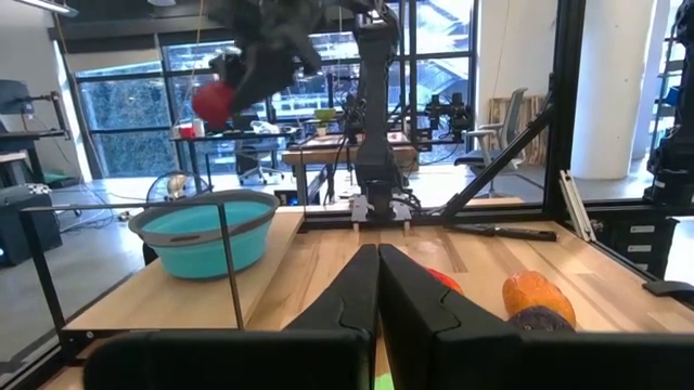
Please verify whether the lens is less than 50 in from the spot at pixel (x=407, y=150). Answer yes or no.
no

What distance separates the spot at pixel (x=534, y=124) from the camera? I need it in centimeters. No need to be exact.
It's about 69 cm away.

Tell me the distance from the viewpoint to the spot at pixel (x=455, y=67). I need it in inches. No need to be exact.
That's 165 in.

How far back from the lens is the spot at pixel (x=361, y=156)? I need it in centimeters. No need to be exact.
Approximately 72 cm.

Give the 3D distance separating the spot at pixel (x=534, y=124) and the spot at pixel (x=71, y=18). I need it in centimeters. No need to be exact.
~552 cm

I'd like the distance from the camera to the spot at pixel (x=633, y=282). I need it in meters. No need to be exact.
That's 0.48 m.

